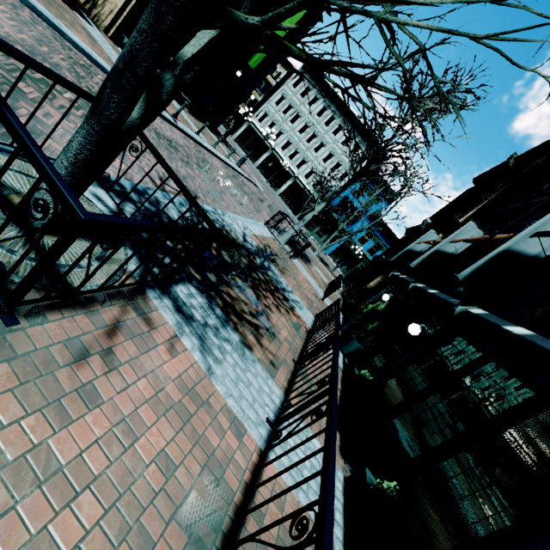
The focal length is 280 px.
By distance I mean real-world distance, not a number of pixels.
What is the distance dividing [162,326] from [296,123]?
38730 mm

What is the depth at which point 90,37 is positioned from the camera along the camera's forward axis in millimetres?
9836

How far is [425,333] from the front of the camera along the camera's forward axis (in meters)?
7.25

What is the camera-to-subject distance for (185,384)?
2.93 meters

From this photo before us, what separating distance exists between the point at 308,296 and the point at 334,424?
825 cm

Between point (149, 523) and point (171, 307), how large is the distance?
2.15 m

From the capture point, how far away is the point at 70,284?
2.26m

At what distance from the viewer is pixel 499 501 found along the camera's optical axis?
3.26 meters

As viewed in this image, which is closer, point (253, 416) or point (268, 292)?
point (253, 416)

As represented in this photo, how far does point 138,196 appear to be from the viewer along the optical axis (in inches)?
189

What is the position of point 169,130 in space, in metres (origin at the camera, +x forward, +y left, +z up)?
(10.82, 4.14, 5.70)

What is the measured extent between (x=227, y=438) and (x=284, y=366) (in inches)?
90.6

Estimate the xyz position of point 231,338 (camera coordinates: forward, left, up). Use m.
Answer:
(4.21, 0.67, -0.97)

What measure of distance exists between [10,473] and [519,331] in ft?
22.4

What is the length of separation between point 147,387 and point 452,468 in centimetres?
441

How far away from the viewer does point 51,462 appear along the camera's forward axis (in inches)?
66.7

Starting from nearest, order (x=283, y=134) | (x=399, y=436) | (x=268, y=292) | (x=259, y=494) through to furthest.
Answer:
(x=259, y=494), (x=399, y=436), (x=268, y=292), (x=283, y=134)

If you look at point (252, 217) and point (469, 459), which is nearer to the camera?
point (469, 459)

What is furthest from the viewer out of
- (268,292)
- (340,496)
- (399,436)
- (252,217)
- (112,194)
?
(252,217)

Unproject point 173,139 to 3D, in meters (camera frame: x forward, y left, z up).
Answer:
(10.25, 3.80, 5.04)

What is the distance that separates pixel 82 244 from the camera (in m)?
3.01

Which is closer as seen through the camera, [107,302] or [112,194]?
[107,302]

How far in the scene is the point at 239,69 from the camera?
61.1ft
